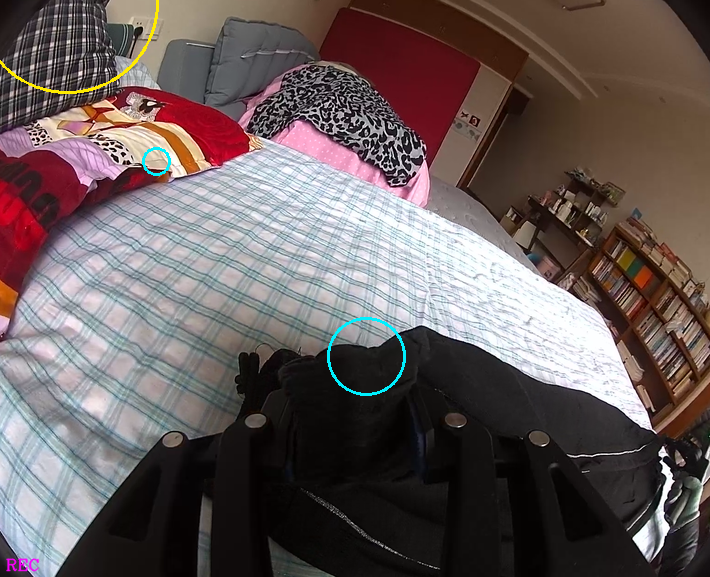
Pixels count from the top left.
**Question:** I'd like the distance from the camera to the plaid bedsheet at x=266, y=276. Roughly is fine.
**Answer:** 30 cm

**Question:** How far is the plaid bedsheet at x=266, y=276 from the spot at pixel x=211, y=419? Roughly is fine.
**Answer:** 17 cm

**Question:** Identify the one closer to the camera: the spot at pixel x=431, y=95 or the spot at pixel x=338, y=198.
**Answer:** the spot at pixel x=338, y=198

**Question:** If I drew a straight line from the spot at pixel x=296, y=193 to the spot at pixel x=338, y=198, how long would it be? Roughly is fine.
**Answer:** 9 cm

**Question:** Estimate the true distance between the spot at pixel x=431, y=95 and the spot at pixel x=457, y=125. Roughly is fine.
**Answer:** 72 cm

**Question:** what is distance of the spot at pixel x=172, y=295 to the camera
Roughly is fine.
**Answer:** 22 cm

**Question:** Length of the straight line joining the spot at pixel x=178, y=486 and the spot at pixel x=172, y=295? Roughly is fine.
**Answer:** 22 cm

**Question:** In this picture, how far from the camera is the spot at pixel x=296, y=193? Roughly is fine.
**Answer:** 50 cm

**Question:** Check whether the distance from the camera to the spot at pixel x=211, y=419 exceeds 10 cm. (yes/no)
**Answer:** yes

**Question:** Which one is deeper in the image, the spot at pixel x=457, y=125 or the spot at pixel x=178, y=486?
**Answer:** the spot at pixel x=457, y=125

